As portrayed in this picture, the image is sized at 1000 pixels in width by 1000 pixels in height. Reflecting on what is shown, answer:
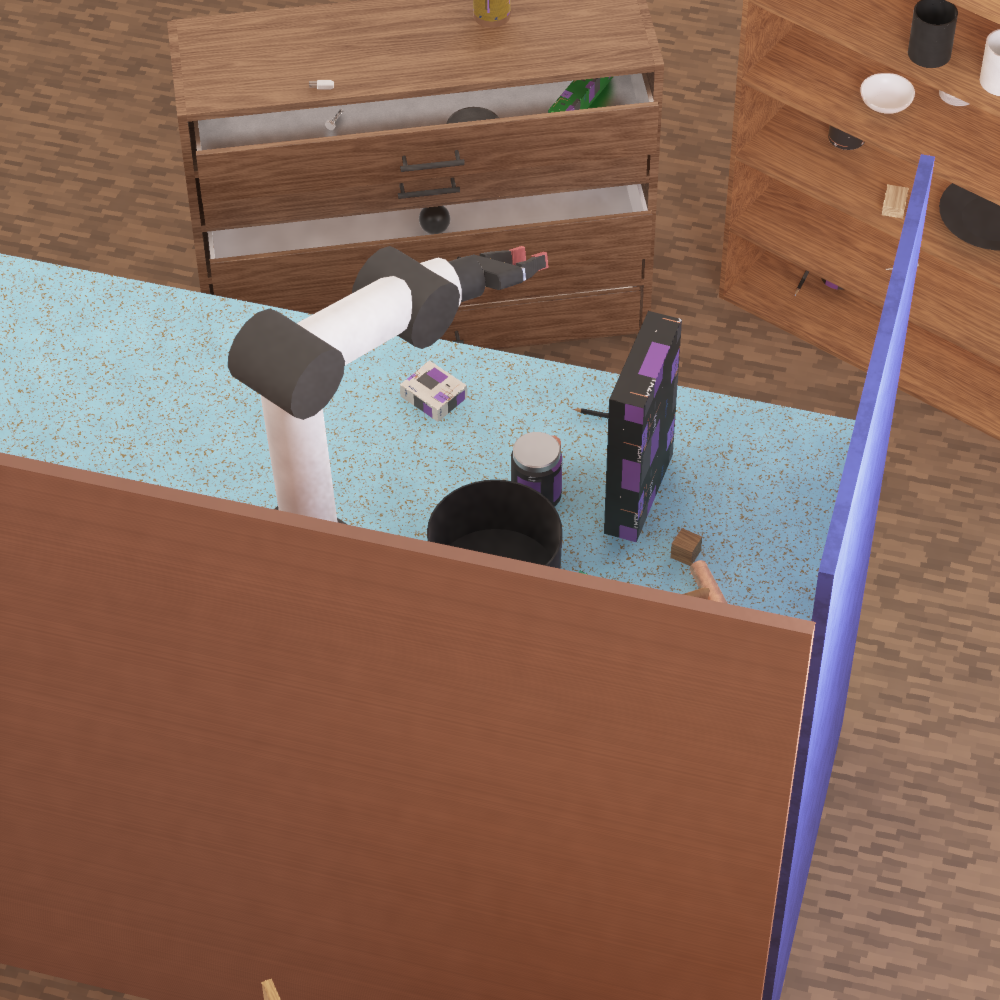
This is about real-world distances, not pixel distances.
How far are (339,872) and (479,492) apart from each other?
23.96 inches

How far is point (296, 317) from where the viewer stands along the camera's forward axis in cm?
438.2

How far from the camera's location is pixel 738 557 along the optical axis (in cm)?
406.2

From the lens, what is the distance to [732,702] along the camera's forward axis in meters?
3.435

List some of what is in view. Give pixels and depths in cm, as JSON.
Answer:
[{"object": "jar", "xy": [538, 464], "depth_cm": 403.6}, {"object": "block", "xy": [686, 547], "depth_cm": 403.1}]

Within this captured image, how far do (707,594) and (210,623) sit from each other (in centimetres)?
79.2

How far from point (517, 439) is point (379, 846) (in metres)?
0.647

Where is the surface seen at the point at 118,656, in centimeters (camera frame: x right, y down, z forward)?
(-53.1, 21.8, 373.8)

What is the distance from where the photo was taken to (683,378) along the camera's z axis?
5412 millimetres

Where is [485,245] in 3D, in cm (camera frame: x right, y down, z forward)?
(-2.8, -48.5, 511.1)

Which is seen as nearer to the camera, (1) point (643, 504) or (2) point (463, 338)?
(1) point (643, 504)

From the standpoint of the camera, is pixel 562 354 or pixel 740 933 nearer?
pixel 740 933

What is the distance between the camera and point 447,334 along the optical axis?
17.687ft

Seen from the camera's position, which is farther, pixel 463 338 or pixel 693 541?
pixel 463 338

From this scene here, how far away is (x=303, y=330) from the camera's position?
3551 millimetres

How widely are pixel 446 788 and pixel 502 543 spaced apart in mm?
462

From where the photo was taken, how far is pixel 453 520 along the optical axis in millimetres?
4043

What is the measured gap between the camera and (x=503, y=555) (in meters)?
4.062
